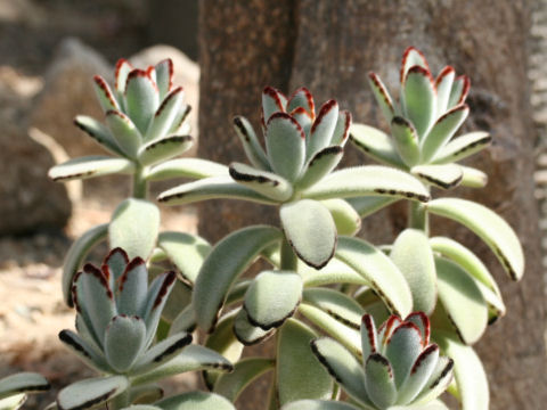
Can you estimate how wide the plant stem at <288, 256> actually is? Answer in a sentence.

It's about 0.8 centimetres across.

